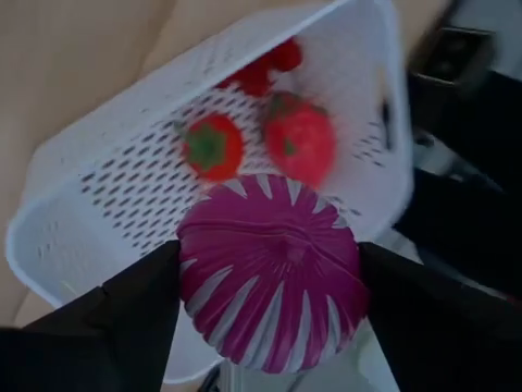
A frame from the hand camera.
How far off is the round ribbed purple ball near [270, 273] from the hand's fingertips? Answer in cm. 2.2 centimetres
